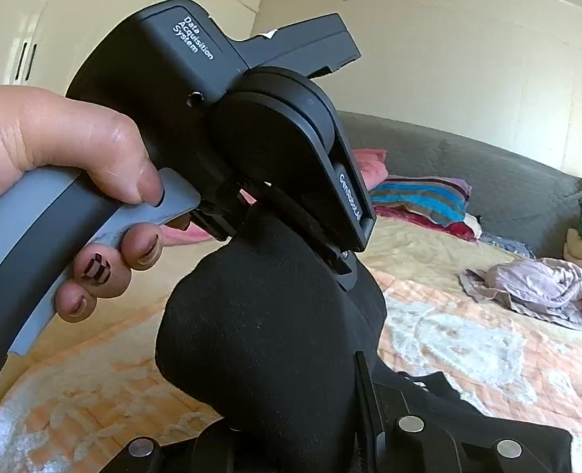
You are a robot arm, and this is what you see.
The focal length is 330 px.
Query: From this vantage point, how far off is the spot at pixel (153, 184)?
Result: It's 10.2 centimeters away.
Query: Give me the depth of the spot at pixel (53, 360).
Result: It's roughly 24.4 centimeters from the lens.
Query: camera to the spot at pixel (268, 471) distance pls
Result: The depth is 6.2 centimeters.
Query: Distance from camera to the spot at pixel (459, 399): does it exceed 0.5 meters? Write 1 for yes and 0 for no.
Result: 0
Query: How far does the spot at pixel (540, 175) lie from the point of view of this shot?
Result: The spot at pixel (540, 175) sits about 161.7 centimeters away.
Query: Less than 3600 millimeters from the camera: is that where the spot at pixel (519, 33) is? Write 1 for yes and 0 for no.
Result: 1
